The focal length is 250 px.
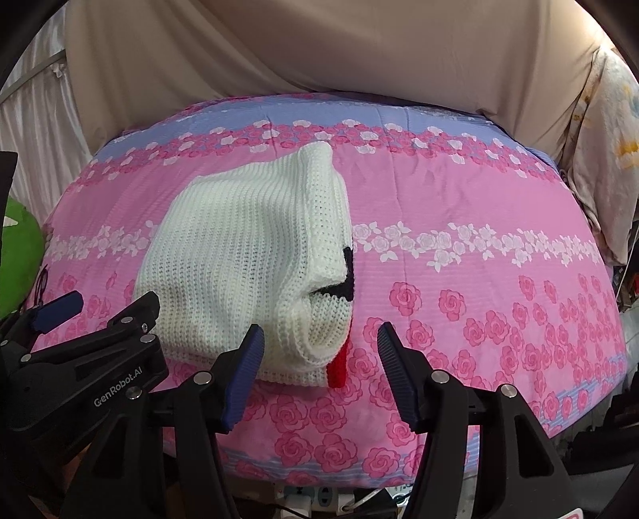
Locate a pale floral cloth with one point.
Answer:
(611,168)

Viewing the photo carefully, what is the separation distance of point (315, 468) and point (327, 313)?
14.0 centimetres

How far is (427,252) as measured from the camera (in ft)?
0.916

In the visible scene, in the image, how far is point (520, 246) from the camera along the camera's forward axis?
28.7cm

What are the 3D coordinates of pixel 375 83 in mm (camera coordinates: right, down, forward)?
(139, -477, 496)

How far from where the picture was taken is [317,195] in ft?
0.702

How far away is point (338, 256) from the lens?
18.7cm

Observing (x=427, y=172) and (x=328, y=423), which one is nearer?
(x=328, y=423)

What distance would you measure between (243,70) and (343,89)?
28.6 centimetres

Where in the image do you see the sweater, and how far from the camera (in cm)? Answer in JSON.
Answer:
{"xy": [248, 264], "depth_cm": 20.5}

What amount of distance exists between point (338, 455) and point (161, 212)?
392 mm

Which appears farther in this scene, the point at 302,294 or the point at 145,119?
the point at 145,119

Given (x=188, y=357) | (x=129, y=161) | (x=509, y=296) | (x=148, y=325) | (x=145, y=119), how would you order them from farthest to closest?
(x=145, y=119)
(x=129, y=161)
(x=509, y=296)
(x=188, y=357)
(x=148, y=325)

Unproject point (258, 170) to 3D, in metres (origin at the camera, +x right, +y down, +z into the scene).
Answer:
(-0.081, -0.125, 0.291)

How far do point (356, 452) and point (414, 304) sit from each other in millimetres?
159

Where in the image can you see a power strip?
(316,497)

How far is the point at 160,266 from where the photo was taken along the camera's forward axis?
194mm

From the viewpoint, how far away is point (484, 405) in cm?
6.3

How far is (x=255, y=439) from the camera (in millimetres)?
173

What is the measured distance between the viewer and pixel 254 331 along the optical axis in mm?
107
